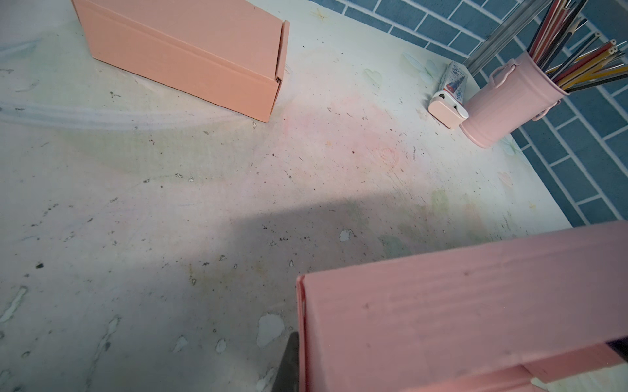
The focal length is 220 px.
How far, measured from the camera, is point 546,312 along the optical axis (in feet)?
0.240

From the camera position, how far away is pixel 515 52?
0.560 metres

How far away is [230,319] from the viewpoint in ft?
0.487

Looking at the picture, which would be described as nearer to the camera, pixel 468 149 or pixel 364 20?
pixel 468 149

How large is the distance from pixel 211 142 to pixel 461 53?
743 millimetres

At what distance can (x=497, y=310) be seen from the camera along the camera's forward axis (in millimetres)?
73

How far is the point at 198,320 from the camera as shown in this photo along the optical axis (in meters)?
0.142

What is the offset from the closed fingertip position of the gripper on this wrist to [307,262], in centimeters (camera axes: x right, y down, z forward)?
(0.2, -1.3, 9.2)

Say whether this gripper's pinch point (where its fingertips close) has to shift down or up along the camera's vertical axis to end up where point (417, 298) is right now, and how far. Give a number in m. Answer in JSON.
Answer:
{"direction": "up", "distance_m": 0.024}

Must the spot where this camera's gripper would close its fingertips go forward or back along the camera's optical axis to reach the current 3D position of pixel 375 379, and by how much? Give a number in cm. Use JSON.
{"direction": "back", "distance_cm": 3.3}

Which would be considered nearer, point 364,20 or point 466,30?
point 364,20

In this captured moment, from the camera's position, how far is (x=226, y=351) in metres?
0.140

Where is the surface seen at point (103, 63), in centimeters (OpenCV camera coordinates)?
(-17.2, -12.1, 18.7)

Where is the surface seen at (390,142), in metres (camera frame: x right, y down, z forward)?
(0.119, -0.093, 0.308)

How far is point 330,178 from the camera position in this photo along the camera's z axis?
235 millimetres

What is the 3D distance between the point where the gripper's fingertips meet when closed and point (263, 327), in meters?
0.070

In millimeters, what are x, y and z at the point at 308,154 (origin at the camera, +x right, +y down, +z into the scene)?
(3, -60, 237)

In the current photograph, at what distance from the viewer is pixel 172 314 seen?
0.137m

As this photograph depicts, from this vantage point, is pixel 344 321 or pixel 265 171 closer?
pixel 344 321

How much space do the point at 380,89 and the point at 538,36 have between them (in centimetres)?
22.8

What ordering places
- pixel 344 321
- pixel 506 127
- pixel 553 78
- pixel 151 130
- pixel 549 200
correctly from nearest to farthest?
pixel 344 321, pixel 151 130, pixel 553 78, pixel 506 127, pixel 549 200

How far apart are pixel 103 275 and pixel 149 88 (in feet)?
0.500

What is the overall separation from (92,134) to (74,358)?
5.45 inches

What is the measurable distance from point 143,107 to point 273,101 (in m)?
0.111

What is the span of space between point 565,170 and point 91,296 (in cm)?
80.7

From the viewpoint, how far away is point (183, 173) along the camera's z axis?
176mm

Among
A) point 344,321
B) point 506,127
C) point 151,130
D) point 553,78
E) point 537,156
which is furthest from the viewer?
point 537,156
